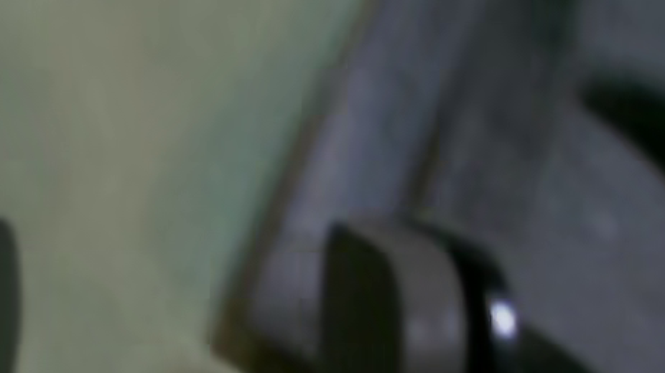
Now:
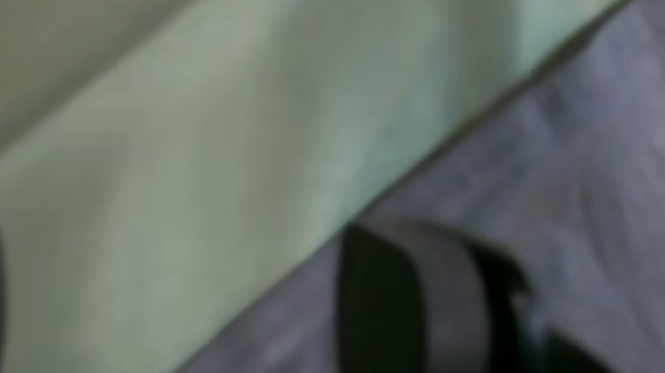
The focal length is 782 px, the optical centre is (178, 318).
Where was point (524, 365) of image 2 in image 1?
on the gripper
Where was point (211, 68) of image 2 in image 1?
[30, 56]
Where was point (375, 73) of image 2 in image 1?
out of view
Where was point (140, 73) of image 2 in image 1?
out of view
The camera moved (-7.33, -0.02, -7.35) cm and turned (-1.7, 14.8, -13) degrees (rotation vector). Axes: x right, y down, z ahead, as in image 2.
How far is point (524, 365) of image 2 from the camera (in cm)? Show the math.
In image 1: it moves with the camera, so can't triangulate
Depth ≈ 7.8 cm
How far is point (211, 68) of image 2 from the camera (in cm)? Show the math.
In image 1: (30, 56)
Lens distortion: small
Without the rotation = (30, 56) rotated by (1.7, -14.8, 13) degrees = (-122, -45)
Disparity in x = -122 - 211 = -333 px
Pixels from centre = -122 - 178 = -300 px
Depth = (focal length · move right - pixels from centre · move ahead) / disparity = (782 · (-7.33) - (-300) · (-7.35)) / (-333) = (-5732.06 - 2205) / (-333) = -7937.06 / (-333) = 23.8 cm
